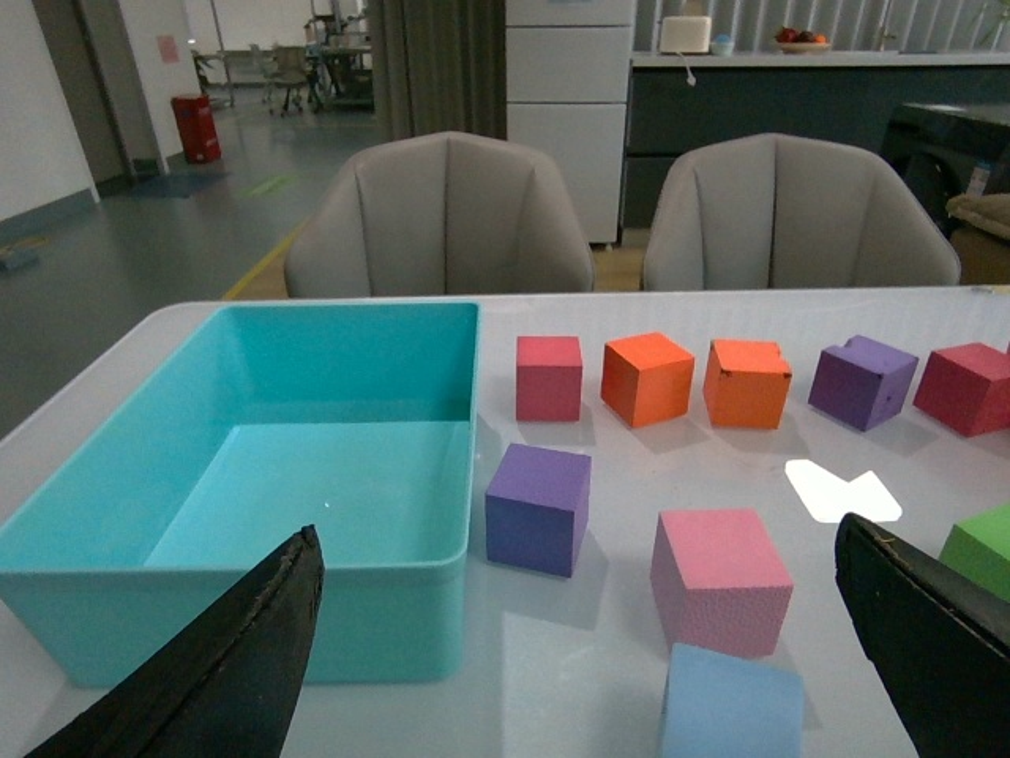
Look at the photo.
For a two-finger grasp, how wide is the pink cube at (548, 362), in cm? 5.7
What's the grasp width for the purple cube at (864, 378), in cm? 8.1
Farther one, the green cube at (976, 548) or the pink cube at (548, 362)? pink cube
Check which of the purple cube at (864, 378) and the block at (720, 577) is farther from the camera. purple cube
